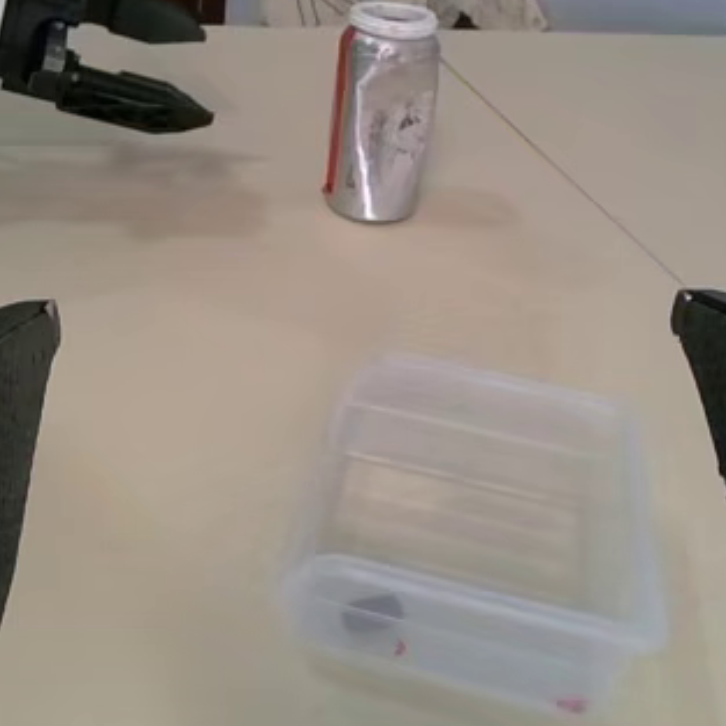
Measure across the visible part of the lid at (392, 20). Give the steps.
Actual span ≈ 4.4 cm
Opposite edges: (349, 20), (437, 20)
Span in the image = 437 - 349 = 88 px
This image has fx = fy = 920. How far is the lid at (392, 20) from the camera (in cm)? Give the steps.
Distance = focal length × actual span / span in the image = 920 × 4.4 / 88 = 46.0 cm
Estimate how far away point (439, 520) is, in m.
0.32
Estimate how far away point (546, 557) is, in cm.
31.1
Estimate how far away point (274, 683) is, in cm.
26.1
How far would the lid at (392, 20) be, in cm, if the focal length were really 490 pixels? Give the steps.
Distance = focal length × actual span / span in the image = 490 × 4.4 / 88 = 24.5 cm
